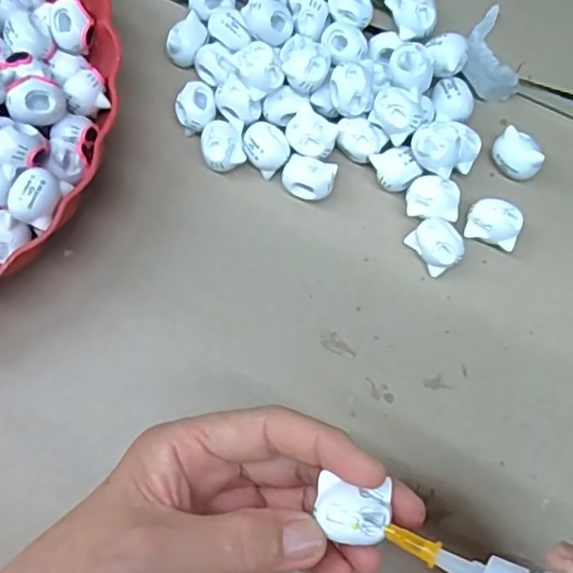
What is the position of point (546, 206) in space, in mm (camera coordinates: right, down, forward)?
(136, -42, 320)

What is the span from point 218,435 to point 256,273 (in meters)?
0.11

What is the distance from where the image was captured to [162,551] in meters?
0.19

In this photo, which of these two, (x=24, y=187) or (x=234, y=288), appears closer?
(x=24, y=187)

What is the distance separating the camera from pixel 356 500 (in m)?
0.20

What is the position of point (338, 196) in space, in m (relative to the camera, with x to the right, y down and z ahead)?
(0.027, -0.047, 0.319)

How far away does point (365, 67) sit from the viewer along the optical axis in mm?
305

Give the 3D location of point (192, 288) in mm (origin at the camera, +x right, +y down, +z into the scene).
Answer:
(-47, 1, 307)

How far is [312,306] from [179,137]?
11.9cm

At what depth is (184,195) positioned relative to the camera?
0.32 meters

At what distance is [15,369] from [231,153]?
0.15 meters

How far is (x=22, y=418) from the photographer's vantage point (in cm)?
28.9

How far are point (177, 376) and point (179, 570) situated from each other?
117 millimetres

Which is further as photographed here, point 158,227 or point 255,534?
point 158,227

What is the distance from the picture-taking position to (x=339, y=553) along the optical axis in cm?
21.1

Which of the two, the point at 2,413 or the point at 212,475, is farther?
the point at 2,413

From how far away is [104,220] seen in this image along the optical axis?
31.9 cm

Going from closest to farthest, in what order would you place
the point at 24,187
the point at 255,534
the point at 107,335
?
the point at 255,534 < the point at 24,187 < the point at 107,335

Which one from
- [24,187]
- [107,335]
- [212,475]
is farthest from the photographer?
[107,335]

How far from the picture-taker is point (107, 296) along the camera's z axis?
0.31 metres

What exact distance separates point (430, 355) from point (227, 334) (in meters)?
0.10

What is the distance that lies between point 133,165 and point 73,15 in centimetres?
8.0

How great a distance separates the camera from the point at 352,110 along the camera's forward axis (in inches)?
12.03
